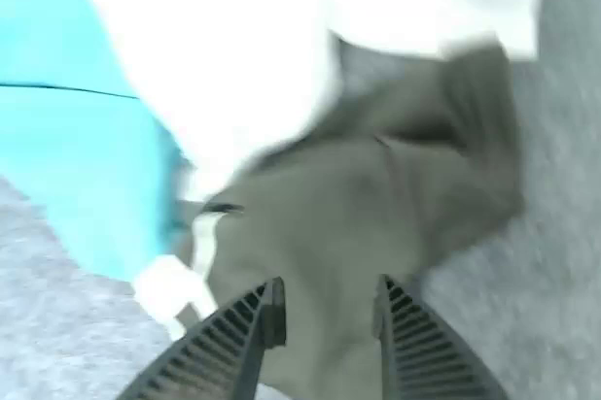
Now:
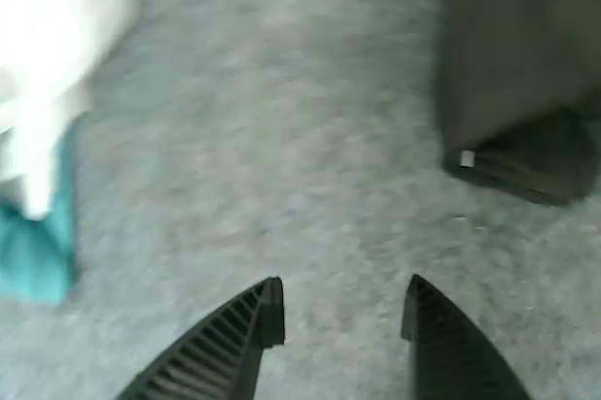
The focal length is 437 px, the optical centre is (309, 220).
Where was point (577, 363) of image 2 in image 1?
out of view
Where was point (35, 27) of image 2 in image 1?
[284, 101]
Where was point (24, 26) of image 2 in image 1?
[276, 98]
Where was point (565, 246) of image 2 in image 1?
out of view
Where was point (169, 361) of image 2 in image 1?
on the gripper
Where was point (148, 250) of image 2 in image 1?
hidden
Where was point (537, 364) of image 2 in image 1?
out of view
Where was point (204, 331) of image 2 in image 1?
on the gripper
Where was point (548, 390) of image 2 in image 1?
out of view
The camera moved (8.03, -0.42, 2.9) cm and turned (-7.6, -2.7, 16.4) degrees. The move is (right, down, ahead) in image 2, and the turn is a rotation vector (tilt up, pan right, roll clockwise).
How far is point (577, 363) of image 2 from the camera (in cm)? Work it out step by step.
Match in image 1: out of view, so can't triangulate
Depth by eye ≈ 24.1 cm
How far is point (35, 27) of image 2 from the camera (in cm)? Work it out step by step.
Match in image 1: (284, 101)
Lens distortion: small
Corrected for the turn = (284, 101) rotated by (7.6, 2.7, -16.4) degrees = (261, 47)
Parallax in x = 261 - 35 = 226 px
Pixels from centre = 261 - 309 = -48 px
Depth = (focal length × move right - pixels from centre × move ahead) / parallax = (437 × 8.03 - (-48) × 2.9) / 226 = (3509.11 - (-139.2)) / 226 = 3648.31 / 226 = 16.1 cm
